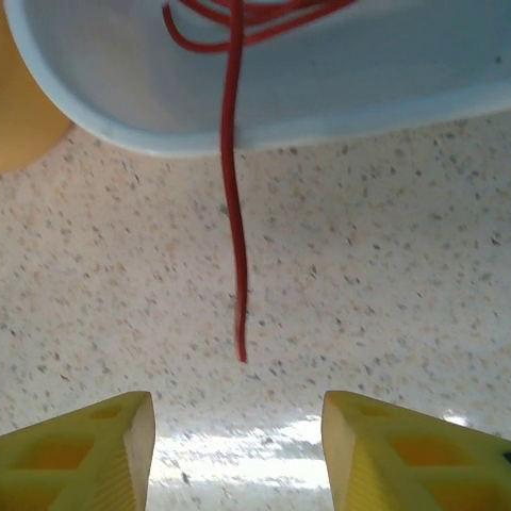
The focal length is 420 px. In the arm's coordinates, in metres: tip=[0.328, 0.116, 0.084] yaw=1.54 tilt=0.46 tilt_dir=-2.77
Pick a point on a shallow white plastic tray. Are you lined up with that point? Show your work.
Shallow white plastic tray: pixel (390, 64)
Going straight down, the gripper lands at: (272, 340)
Offset right in the picture ≈ 0.044 m
Offset up in the picture ≈ 0.100 m
Picture right, in the arm's axes = (cos(yaw), sin(yaw)) = (cos(1.54), sin(1.54)) = (0.031, 1.000)
Picture up, in the arm's axes = (-sin(yaw), cos(yaw)) = (-1.000, 0.031)
Move = offset right × picture right + offset up × picture up = 0.044 × (0.031, 1.000) + 0.100 × (-1.000, 0.031) = (-0.099, 0.047) m
Goal = tip + move = (0.328, 0.116) + (-0.099, 0.047) = (0.229, 0.163) m
Distance to move = √((-0.099)² + 0.047²) = 0.110 m
Lined up (within 0.02 m)? 0.110 ≥ 0.02, so no
